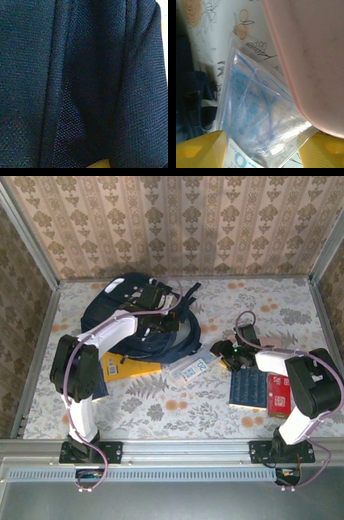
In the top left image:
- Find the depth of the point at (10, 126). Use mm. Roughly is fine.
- 85 mm
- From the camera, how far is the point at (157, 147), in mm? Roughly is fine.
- 67 mm
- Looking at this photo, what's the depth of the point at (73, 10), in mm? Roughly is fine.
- 93 mm
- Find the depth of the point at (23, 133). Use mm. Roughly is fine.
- 86 mm
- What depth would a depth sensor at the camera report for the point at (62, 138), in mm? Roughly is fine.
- 92 mm
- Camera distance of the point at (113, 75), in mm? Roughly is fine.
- 80 mm
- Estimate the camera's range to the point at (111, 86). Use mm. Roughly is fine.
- 82 mm
